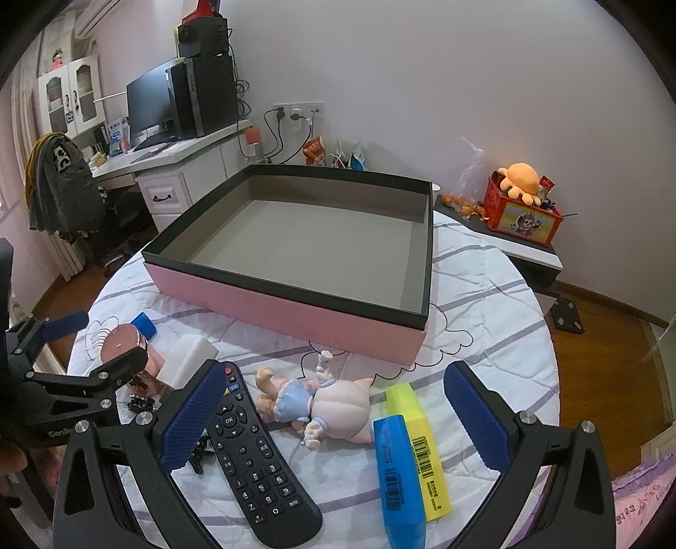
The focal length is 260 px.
Okay, the spot at pixel x=379, y=273 versus the black remote located at x=254, y=456: which one's closer to the camera?
=> black remote located at x=254, y=456
Okay, the spot at pixel x=154, y=156 versus the little doll located at x=321, y=406: which one's closer to the camera?
=> little doll located at x=321, y=406
Okay, the spot at pixel x=525, y=340 versus the spot at pixel x=339, y=196: which one's closer to the camera?
=> spot at pixel x=525, y=340
Okay, the spot at pixel x=171, y=101 versus the spot at pixel x=188, y=443: which one's closer to the camera?
=> spot at pixel x=188, y=443
